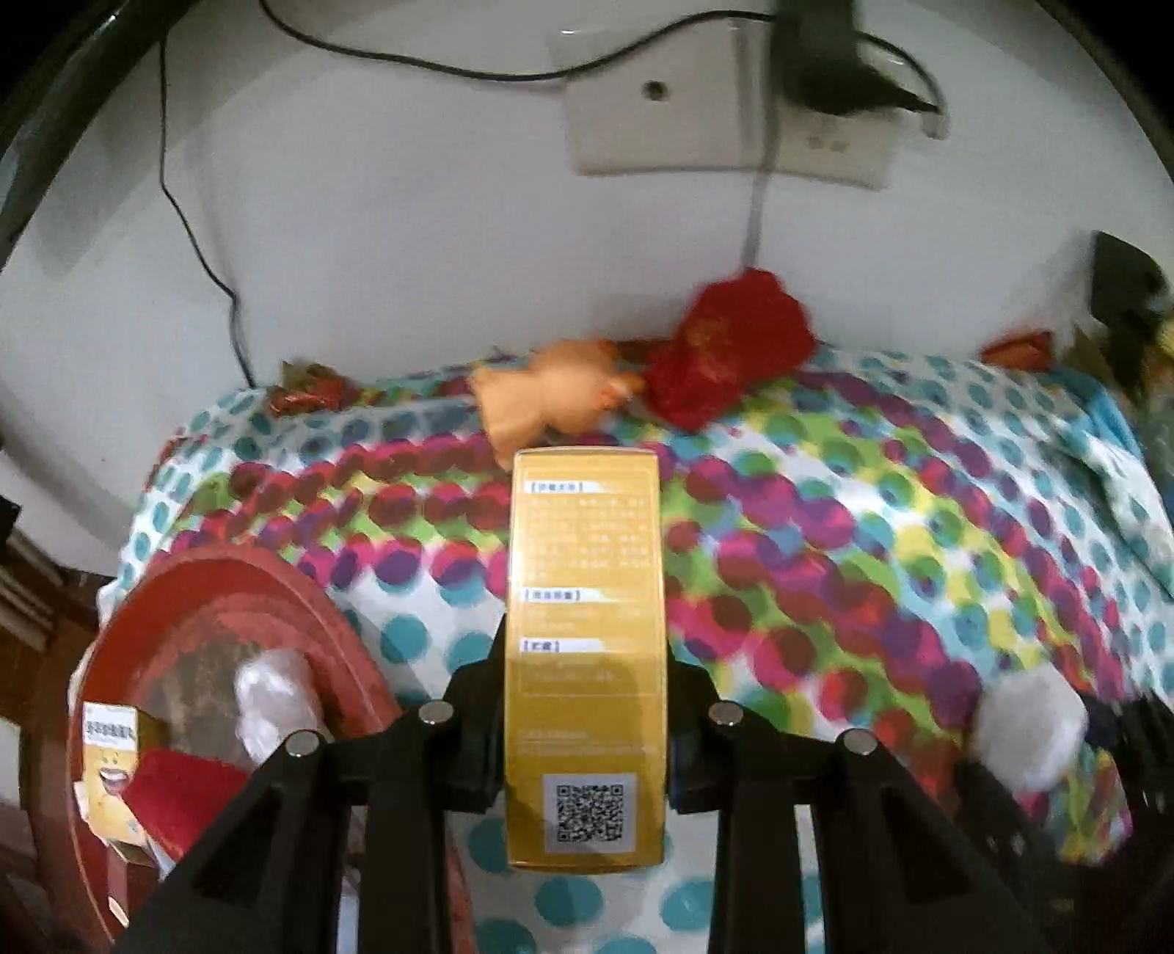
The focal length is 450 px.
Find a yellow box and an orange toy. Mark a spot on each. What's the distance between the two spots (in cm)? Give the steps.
Yellow box: at (585, 624), depth ~ 7.8 cm
Orange toy: at (572, 382), depth ~ 20.1 cm
Difference in the image plane ~ 7.7 cm
Depth difference = 20.1 - 7.8 = 12.3 cm
Straight-line distance = sqrt(difference in the image plane**2 + depth difference**2) = sqrt(7.7**2 + 12.3**2) = 14.5 cm
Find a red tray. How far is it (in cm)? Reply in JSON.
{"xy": [205, 607], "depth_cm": 20.1}
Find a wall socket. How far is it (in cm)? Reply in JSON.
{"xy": [682, 124], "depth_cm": 14.8}
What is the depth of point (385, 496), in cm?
22.6
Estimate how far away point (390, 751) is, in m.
0.062
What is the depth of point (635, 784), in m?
0.069
